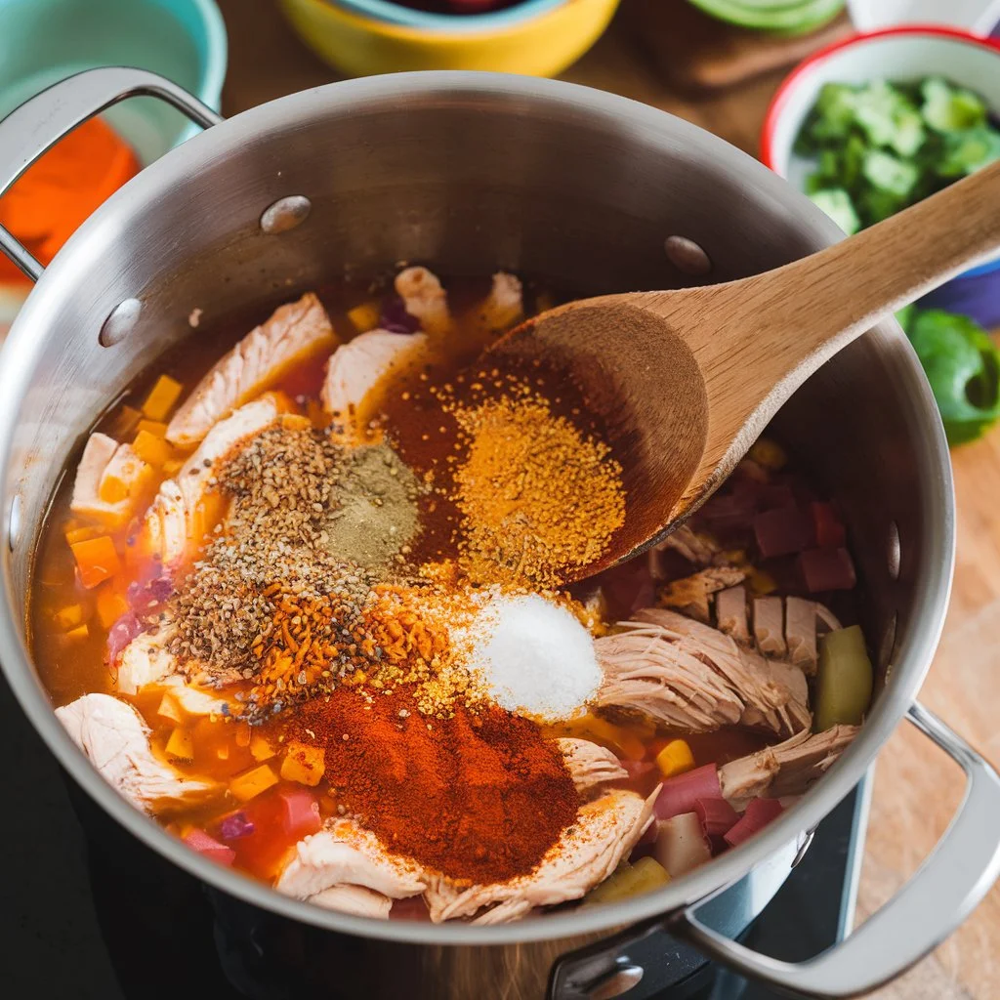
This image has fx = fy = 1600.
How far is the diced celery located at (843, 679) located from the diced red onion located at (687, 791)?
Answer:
It comes to 5.6 centimetres.
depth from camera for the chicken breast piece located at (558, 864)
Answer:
Maybe 40.7 centimetres.
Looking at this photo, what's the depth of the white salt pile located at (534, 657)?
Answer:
The depth is 43.8 centimetres.
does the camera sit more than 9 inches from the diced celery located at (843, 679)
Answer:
yes
